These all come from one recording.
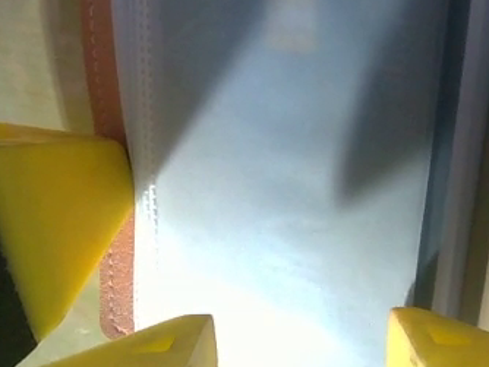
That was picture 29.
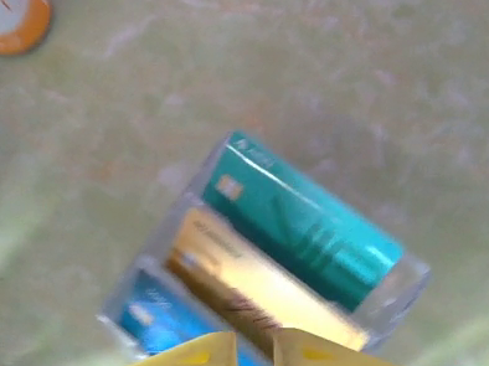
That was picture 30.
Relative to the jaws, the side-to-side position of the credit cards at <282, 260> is 14 mm right.
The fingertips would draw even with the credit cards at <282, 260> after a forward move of 109 mm.
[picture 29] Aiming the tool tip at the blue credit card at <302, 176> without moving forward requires 0 mm right and 22 mm up.
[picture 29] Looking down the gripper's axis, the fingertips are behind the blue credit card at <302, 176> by 14 mm.
